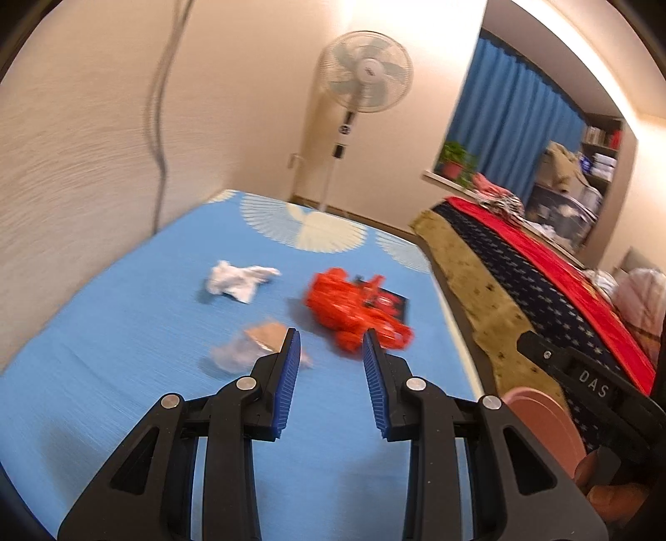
Distance of the standing fan at (x=362, y=71) from the lens? (in centimeters) 88.6 cm
Estimate the distance from the camera to the blue tablecloth at (x=125, y=333). (in centimeters) 17.6 cm
Need depth of the crumpled white tissue at (x=239, y=281) from the camera. (in centimeters) 28.0 cm
How distant is the blue tablecloth at (x=125, y=333) from the red plastic bag at (x=354, y=312)? (in centimeters) 23.2 cm
